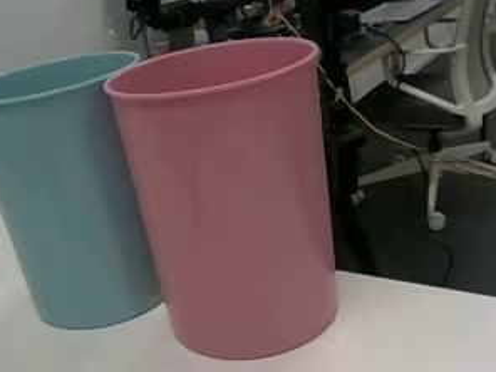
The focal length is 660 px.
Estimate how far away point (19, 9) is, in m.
1.822
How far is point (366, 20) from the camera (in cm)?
238.4
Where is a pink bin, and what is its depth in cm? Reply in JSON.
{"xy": [230, 175], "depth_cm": 45.5}
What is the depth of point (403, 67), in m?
2.337
